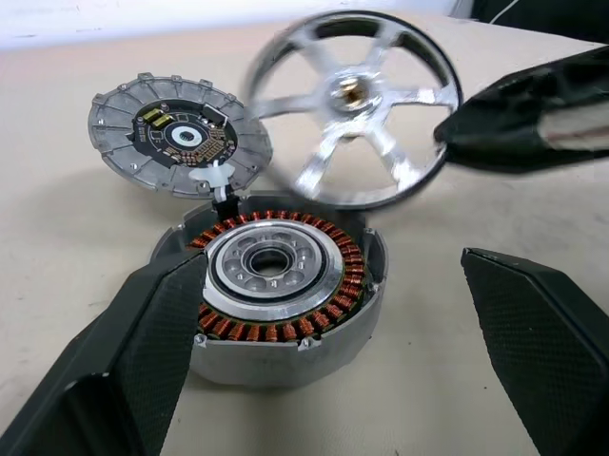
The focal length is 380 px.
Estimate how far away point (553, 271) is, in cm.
7.6
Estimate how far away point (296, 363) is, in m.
0.114
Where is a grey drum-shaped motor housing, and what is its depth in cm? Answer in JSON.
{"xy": [263, 365], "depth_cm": 11.4}
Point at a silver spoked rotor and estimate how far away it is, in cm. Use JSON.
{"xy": [352, 100], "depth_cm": 15.5}
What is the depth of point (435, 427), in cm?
11.2
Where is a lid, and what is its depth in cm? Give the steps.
Location: (176, 135)
Edges: (88, 122), (271, 150)
Apparent size = √((271 − 88)² + (150 − 122)²) = 185 px
Actual size ≈ 8.5 cm
Depth = focal length × actual size / apparent size = 380 × 8.5 / 185 = 17.5 cm
